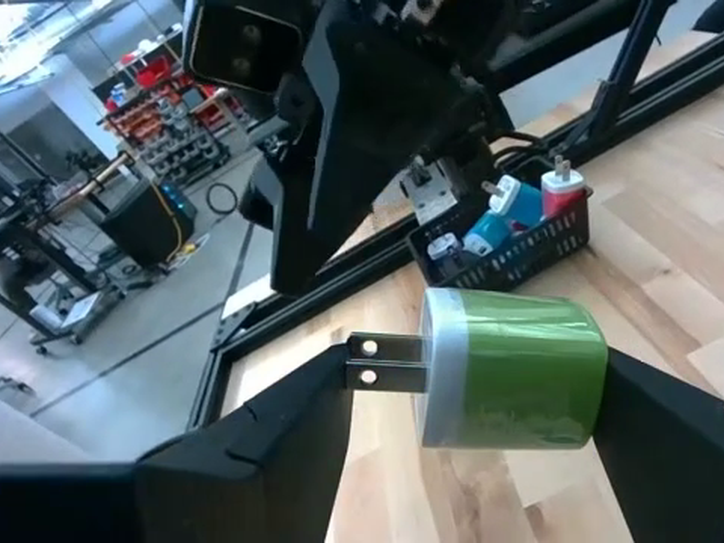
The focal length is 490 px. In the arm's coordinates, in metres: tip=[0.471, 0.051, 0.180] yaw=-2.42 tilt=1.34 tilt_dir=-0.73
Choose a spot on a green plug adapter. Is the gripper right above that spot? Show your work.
Green plug adapter: at (515, 370)
Spot straight below the gripper: (473, 361)
Offset right in the image ≈ 0.012 m
Offset up in the image ≈ -0.018 m
Image right, in the arm's axes = (cos(yaw), sin(yaw)) = (cos(-2.42), sin(-2.42)) = (-0.751, -0.661)
Image up, in the arm's axes = (-sin(yaw), cos(yaw)) = (0.661, -0.751)
Move = offset right × image right + offset up × image up = 0.012 × (-0.751, -0.661) + (-0.018) × (0.661, -0.751) = (-0.021, 0.006) m
New position = tip + move = (0.471, 0.051) + (-0.021, 0.006) = (0.450, 0.057) m
Distance to move = √((-0.021)² + 0.006²) = 0.022 m
Lined up (within 0.02 m)? 0.022 ≥ 0.02, so no
